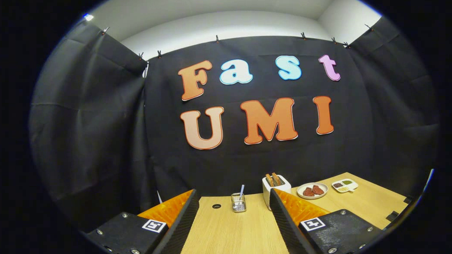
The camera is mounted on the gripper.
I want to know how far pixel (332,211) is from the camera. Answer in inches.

16.3

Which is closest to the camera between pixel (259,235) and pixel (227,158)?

pixel (259,235)

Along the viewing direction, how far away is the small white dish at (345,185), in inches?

22.9

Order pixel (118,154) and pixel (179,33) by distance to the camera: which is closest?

pixel (118,154)

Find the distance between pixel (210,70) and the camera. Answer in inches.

37.7

